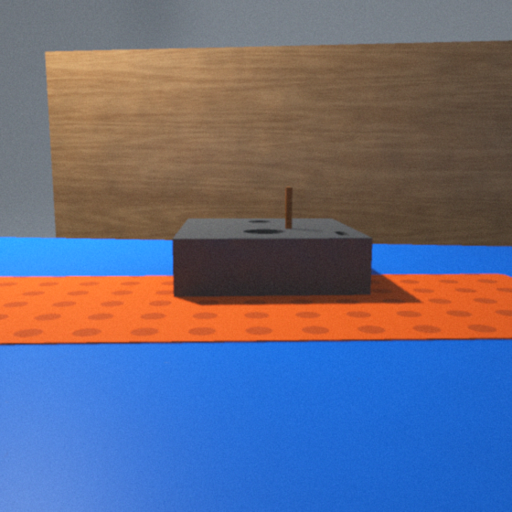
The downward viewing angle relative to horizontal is 9 deg.
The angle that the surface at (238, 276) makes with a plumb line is 0 deg.
